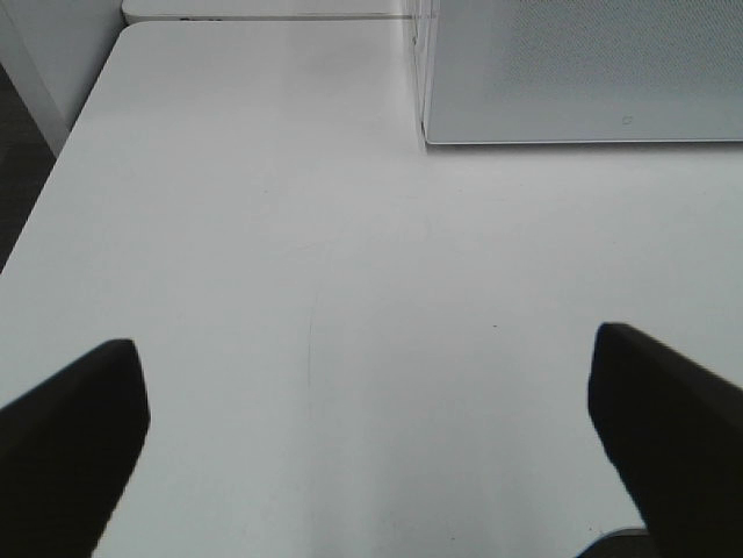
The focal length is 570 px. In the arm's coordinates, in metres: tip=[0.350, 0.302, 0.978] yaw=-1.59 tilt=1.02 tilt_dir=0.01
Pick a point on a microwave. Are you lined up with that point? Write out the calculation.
Microwave: pixel (512, 70)
Spot straight below the gripper: below the image
Gap right in the image ≈ 0.109 m
Gap up in the image ≈ 0.350 m
Image right, in the arm's axes = (cos(yaw), sin(yaw)) = (cos(-1.59), sin(-1.59)) = (-0.019, -1.000)
Image up, in the arm's axes = (-sin(yaw), cos(yaw)) = (1.000, -0.019)
Move = gap right · image right + gap up · image up = 0.109 · (-0.019, -1.000) + 0.350 · (1.000, -0.019) = (0.348, -0.116) m
Target = tip + move = (0.350, 0.302) + (0.348, -0.116) = (0.698, 0.186) m
Distance to move = √(0.348² + (-0.116)²) = 0.367 m
Lined up (within 0.02 m)? 0.367 ≥ 0.02, so no
